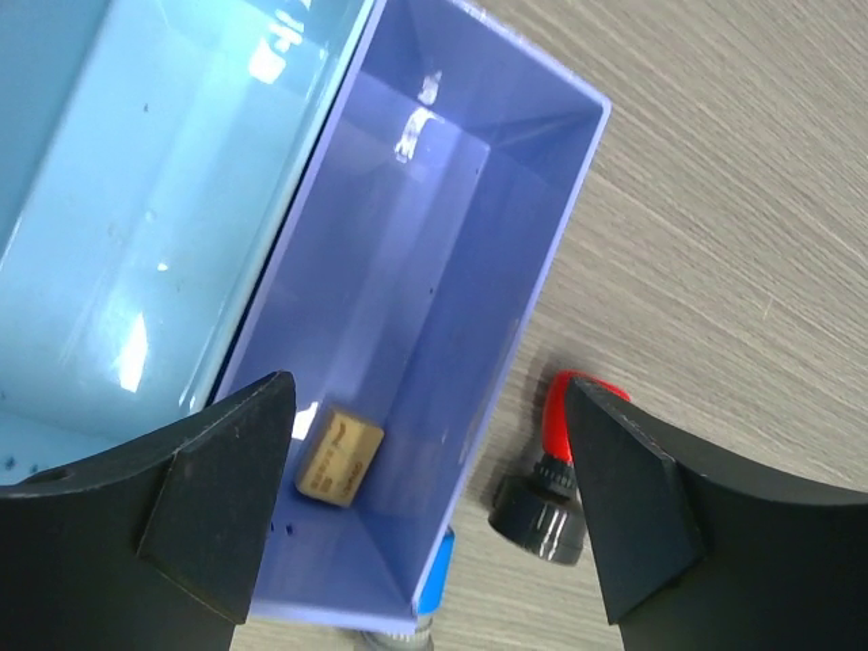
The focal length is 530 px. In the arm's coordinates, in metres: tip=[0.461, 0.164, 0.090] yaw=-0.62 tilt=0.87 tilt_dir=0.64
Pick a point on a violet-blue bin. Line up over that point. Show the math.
Violet-blue bin: pixel (414, 251)
Spot straight below the gripper: (372, 360)
Gap right in the picture ≈ 0.017 m
Gap up in the picture ≈ 0.043 m
Picture right, in the arm's axes = (cos(yaw), sin(yaw)) = (cos(-0.62), sin(-0.62)) = (0.814, -0.581)
Picture up, in the arm's axes = (-sin(yaw), cos(yaw)) = (0.581, 0.814)
Move = gap right × picture right + gap up × picture up = 0.017 × (0.814, -0.581) + 0.043 × (0.581, 0.814) = (0.039, 0.025) m
Goal = tip + move = (0.461, 0.164) + (0.039, 0.025) = (0.500, 0.189) m
Length of the move = √(0.039² + 0.025²) = 0.046 m
Lined up already (within 0.02 m)? 0.046 ≥ 0.02, so no
